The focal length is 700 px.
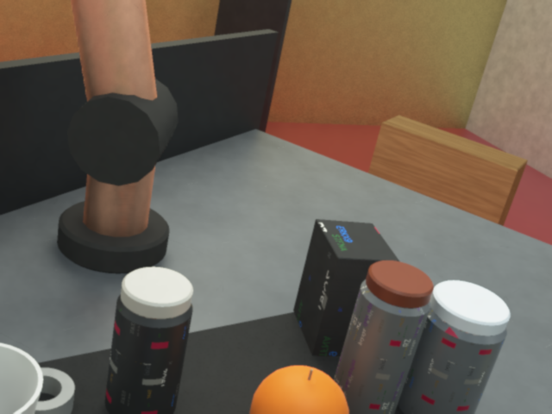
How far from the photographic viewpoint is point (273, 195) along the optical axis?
1.083 meters

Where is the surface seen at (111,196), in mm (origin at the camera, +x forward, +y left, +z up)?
(780, 183, 12)

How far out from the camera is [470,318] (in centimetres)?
60.6

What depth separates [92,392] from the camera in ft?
2.030

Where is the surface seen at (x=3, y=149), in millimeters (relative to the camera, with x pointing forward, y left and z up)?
(830, 322, 68)

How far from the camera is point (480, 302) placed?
636 mm

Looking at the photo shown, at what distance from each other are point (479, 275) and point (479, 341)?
1.244 feet

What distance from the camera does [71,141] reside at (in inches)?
29.07

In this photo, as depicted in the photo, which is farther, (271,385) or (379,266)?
(379,266)

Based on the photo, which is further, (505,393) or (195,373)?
(505,393)

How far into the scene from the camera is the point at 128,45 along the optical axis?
28.26 inches

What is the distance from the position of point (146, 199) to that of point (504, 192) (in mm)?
1957

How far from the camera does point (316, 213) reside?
1.053m

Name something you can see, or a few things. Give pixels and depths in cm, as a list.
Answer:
- jar [383,336]: 60.3 cm
- box [335,280]: 69.1 cm

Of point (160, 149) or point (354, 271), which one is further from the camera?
point (160, 149)

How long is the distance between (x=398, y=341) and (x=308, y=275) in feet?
0.574

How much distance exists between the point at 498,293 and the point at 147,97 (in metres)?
0.527

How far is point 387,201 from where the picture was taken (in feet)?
3.777
